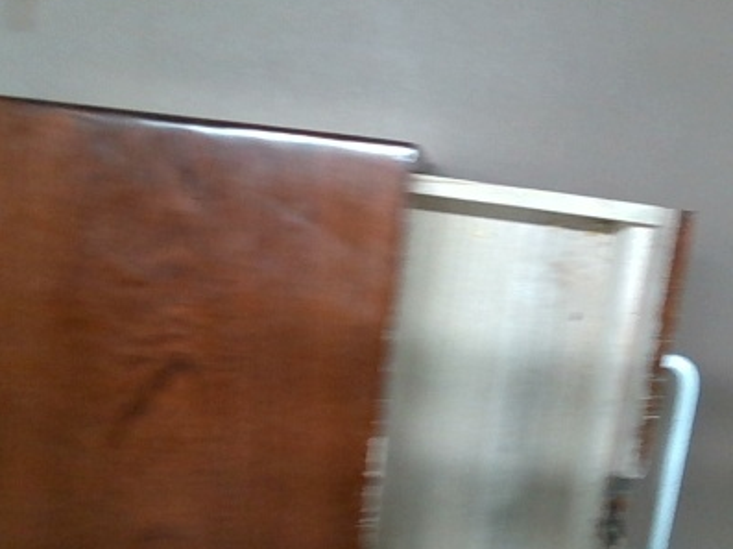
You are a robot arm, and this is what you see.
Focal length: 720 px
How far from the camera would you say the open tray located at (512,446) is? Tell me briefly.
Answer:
Estimated at 16.9 inches.
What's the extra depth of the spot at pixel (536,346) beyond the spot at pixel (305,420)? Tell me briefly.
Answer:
by 2.8 inches
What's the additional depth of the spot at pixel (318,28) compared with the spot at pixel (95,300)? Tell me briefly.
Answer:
7.1 inches, approximately.
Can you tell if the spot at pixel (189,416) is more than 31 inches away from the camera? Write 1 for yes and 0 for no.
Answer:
0
